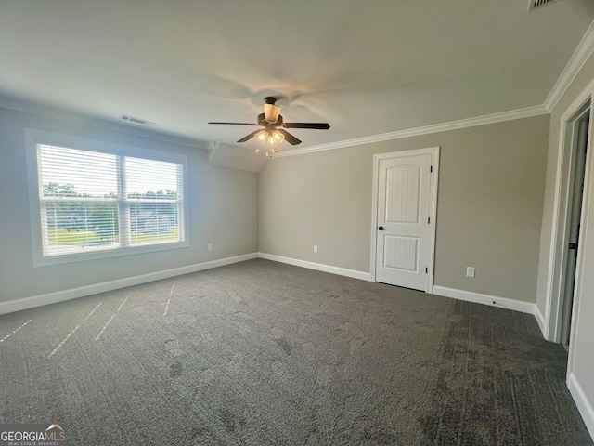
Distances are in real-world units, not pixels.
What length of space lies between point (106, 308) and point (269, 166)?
3834 mm

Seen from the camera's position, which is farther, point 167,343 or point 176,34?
point 167,343

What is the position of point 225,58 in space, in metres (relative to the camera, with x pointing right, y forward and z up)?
(-0.56, 1.91, 1.29)

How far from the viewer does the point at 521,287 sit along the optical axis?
2984 mm

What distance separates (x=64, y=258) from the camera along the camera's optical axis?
3.22 m

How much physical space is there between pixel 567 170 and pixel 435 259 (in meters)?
1.71

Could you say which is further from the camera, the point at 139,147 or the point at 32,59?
the point at 139,147

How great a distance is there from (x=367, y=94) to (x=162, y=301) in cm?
352

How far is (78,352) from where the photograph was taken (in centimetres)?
212

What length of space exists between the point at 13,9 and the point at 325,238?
14.0 ft

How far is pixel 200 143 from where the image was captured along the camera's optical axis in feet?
15.0

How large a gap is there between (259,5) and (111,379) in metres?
2.71

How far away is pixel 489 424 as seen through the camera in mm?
1460

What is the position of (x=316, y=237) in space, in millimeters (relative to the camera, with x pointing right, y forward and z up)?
(398, 4859, -287)

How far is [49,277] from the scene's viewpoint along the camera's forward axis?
10.3 feet

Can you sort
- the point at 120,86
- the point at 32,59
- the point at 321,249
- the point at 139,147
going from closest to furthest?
the point at 32,59
the point at 120,86
the point at 139,147
the point at 321,249

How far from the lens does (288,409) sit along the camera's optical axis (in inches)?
61.2

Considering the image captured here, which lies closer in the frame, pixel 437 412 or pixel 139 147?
pixel 437 412

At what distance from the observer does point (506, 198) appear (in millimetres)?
3021

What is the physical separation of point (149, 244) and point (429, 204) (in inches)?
175

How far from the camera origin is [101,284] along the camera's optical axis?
11.6 feet

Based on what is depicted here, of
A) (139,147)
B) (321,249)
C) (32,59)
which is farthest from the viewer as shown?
(321,249)

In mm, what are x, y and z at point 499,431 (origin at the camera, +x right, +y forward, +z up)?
(1176, 1412, -1208)
